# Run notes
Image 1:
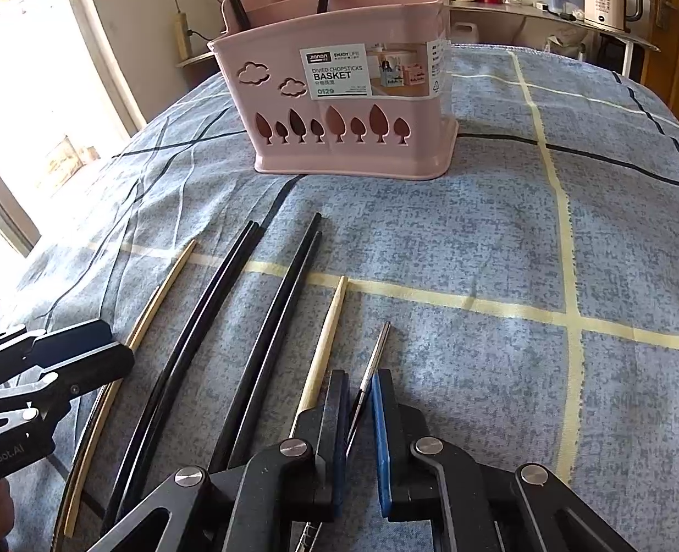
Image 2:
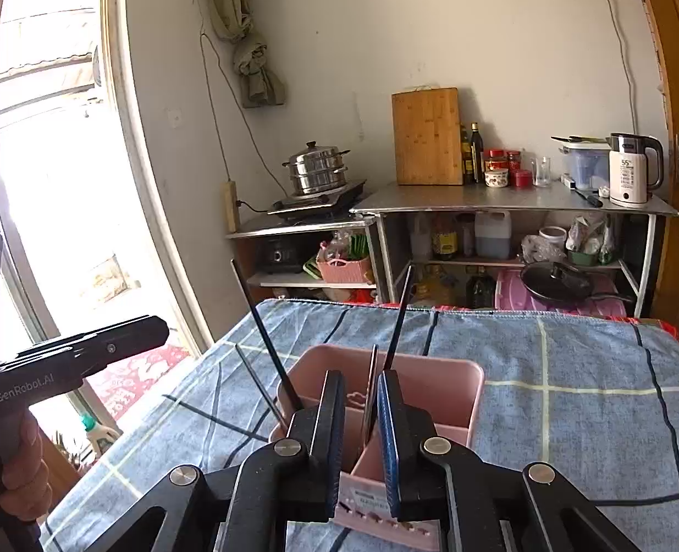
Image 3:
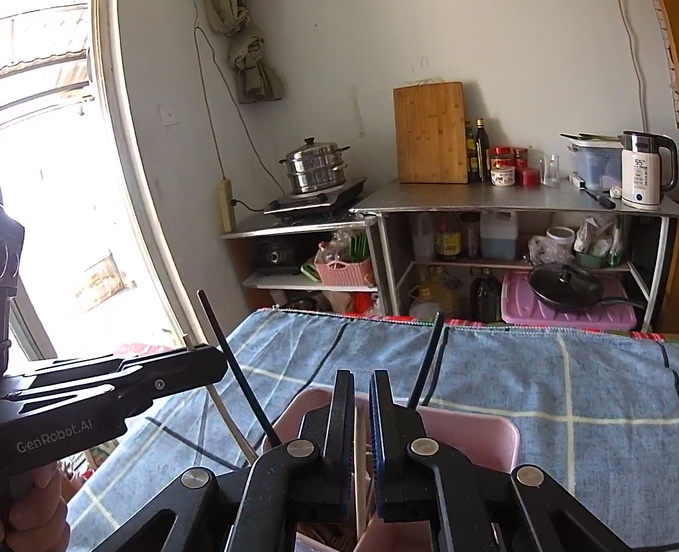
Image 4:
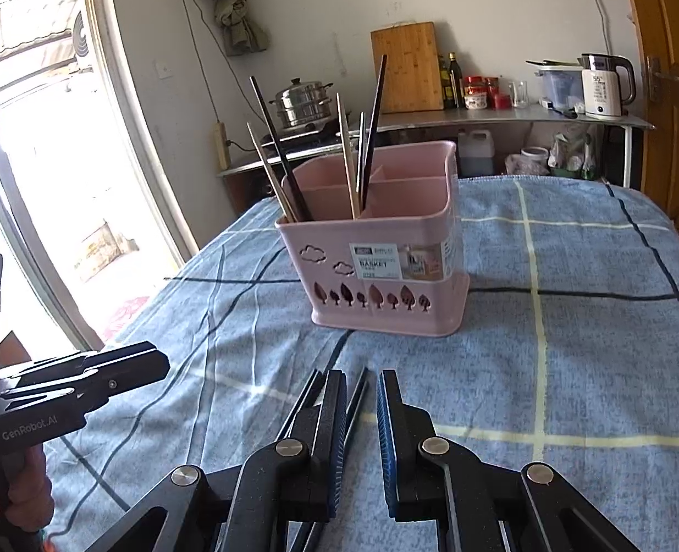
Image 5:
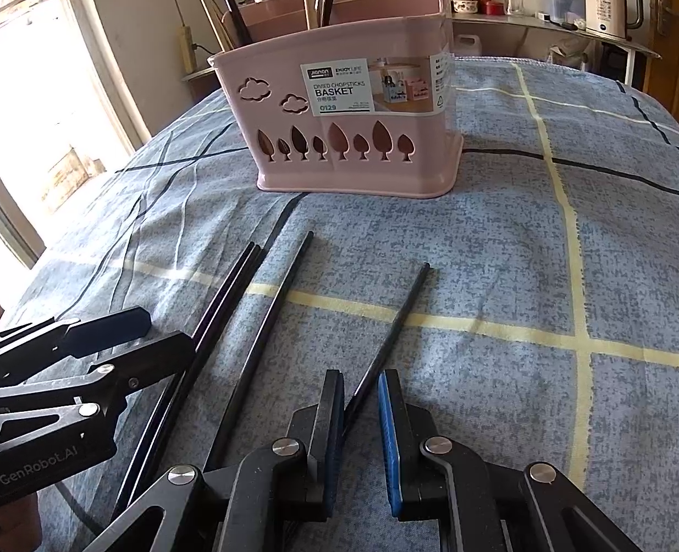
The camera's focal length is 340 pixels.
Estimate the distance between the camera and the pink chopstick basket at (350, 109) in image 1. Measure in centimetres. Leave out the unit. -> 18.7
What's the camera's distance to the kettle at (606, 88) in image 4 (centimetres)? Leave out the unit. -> 72.3
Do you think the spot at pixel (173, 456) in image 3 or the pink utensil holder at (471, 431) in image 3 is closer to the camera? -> pink utensil holder at (471, 431) in image 3
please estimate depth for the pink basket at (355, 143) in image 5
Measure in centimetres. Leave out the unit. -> 19.5
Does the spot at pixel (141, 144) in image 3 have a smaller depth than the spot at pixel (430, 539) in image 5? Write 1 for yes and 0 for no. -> 0
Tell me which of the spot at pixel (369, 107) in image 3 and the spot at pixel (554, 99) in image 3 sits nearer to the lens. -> spot at pixel (554, 99) in image 3
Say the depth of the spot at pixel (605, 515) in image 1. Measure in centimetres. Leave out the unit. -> 6.8
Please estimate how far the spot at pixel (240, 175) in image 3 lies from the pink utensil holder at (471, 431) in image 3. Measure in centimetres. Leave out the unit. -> 157.1
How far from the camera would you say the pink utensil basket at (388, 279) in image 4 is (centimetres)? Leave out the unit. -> 26.9
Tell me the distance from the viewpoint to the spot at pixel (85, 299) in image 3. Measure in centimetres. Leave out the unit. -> 308.3
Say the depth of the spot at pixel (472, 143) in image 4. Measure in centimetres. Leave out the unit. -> 134.2
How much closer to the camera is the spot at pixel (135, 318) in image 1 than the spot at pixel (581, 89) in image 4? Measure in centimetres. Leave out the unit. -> 73.6
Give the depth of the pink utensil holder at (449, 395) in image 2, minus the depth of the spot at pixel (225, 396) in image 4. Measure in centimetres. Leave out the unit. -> -3.9
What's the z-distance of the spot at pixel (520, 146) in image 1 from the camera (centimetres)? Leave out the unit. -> 20.7
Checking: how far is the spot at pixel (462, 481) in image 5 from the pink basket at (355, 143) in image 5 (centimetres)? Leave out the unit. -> 18.5
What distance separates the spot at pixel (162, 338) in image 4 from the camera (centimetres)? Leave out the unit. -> 38.8
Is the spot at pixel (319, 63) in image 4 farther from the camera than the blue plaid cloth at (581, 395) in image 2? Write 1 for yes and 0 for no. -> 1
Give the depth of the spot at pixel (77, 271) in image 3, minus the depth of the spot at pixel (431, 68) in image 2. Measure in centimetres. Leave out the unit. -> 171.5
